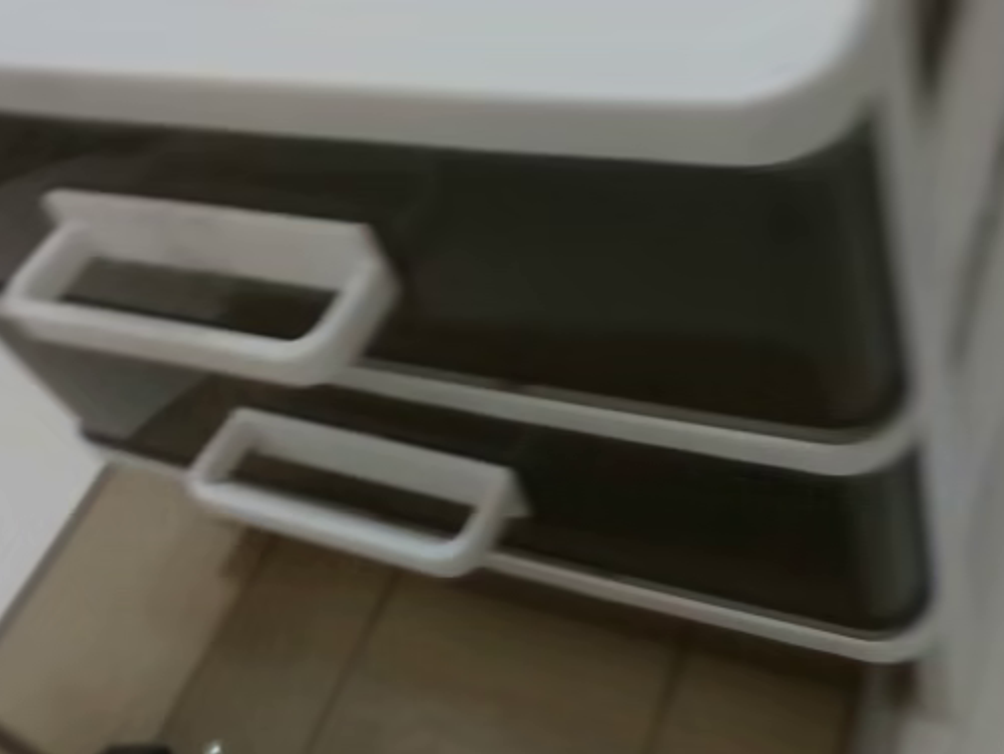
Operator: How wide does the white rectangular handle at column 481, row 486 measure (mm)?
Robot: 38
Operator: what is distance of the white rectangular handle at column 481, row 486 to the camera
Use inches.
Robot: 14.9
